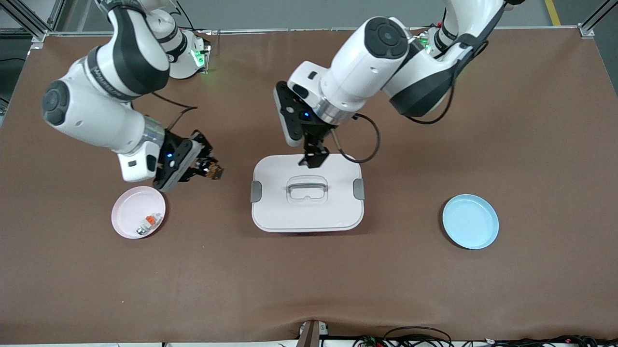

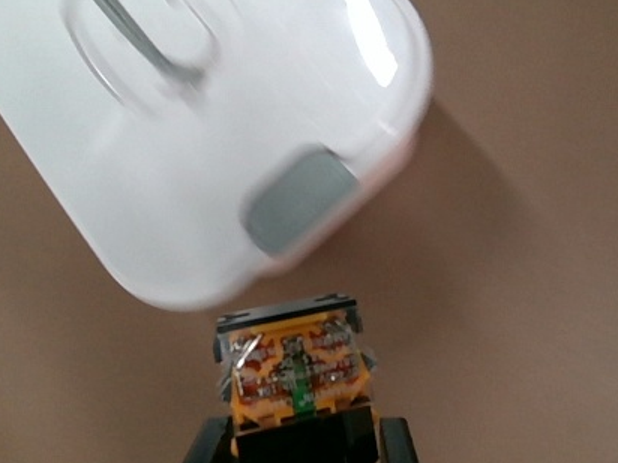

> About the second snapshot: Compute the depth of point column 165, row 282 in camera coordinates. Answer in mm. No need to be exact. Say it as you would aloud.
Three hundred forty-three millimetres.
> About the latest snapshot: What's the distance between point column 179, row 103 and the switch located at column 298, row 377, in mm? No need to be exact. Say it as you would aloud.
Two hundred fifty-seven millimetres.
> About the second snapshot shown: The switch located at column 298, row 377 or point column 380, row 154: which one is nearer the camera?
The switch located at column 298, row 377.
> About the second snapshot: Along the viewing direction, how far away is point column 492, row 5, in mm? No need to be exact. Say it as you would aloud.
Four hundred fifty-five millimetres.
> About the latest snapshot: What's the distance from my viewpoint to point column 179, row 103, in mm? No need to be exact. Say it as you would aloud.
Three hundred fifty-four millimetres.
